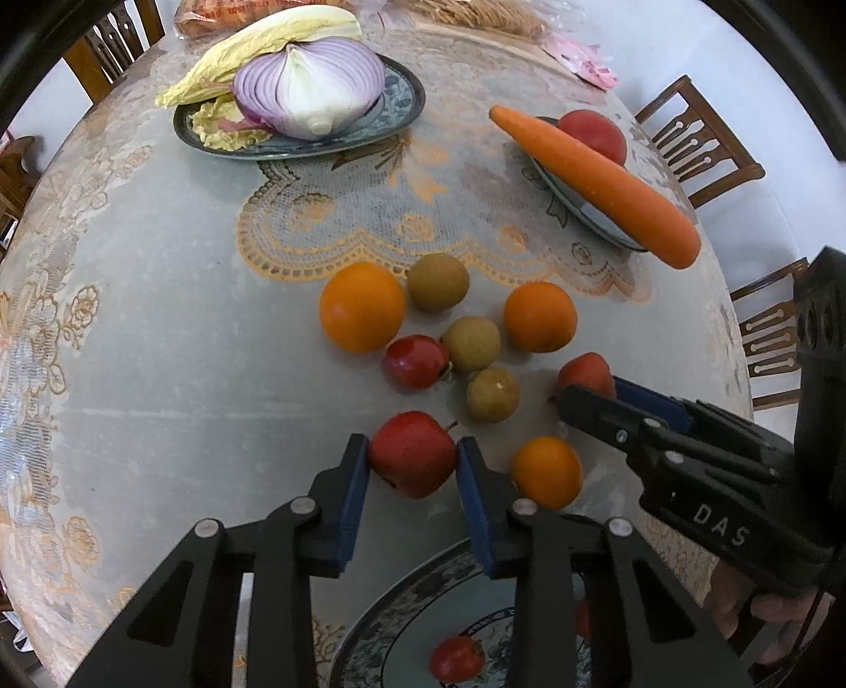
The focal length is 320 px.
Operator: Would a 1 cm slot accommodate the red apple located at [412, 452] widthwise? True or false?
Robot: false
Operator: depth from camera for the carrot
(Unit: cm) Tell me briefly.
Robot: I'd say 15.8 cm.
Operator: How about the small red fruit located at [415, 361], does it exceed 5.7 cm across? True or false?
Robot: false
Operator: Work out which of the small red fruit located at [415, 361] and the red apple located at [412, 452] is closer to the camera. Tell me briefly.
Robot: The red apple is in front.
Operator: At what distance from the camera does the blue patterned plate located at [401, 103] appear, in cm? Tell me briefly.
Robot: Approximately 17.5 cm.
